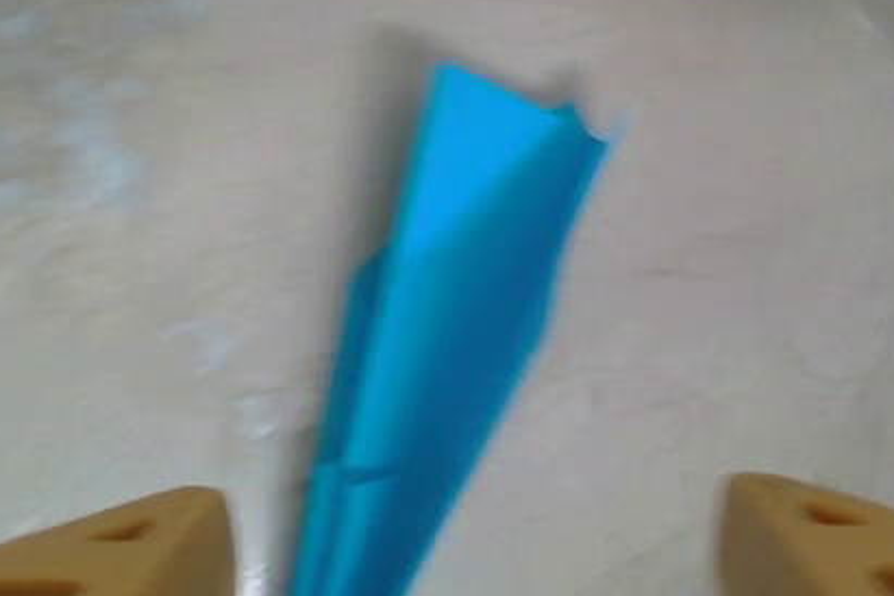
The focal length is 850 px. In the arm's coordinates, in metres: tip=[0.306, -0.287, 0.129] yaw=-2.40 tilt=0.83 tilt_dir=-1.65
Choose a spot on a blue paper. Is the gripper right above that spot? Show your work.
Blue paper: pixel (449, 305)
Spot straight below the gripper: (137, 395)
Offset right in the image ~ 0.074 m
Offset up in the image ~ 0.018 m
Image right, in the arm's axes = (cos(yaw), sin(yaw)) = (cos(-2.40), sin(-2.40)) = (-0.737, -0.675)
Image up, in the arm's axes = (-sin(yaw), cos(yaw)) = (0.675, -0.737)
Move = offset right * image right + offset up * image up = 0.074 * (-0.737, -0.675) + 0.018 * (0.675, -0.737) = (-0.042, -0.063) m
New position = tip + move = (0.306, -0.287) + (-0.042, -0.063) = (0.264, -0.350) m
Length of the move = sqrt((-0.042)**2 + (-0.063)**2) = 0.076 m
Lined up (within 0.02 m)? 0.076 >= 0.02, so no
